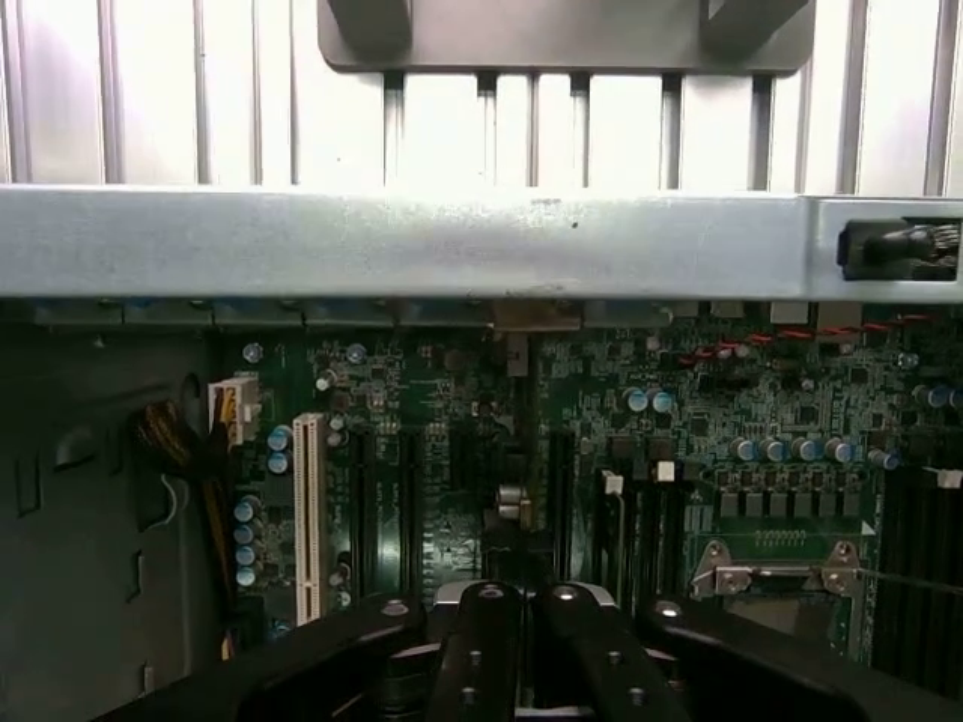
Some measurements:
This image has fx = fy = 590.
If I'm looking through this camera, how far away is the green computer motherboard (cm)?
24.7
